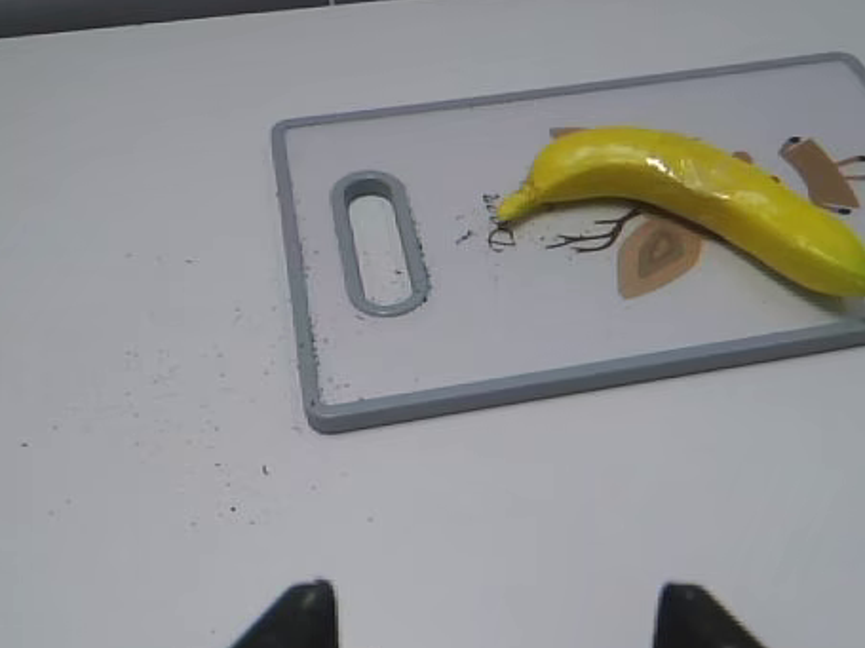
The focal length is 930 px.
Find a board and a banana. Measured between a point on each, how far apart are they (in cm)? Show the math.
Board: pixel (495, 386), depth: about 42.8 cm
Banana: pixel (700, 196), depth: about 47.1 cm
Difference in the image plane: about 14.2 cm
Depth difference = 47.1 - 42.8 = 4.3 cm
Distance = sqrt(difference in the image plane^2 + depth difference^2) = sqrt(14.2^2 + 4.3^2) = 14.8 cm
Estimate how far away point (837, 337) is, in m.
0.44
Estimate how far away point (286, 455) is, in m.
0.42
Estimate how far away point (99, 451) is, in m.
0.42
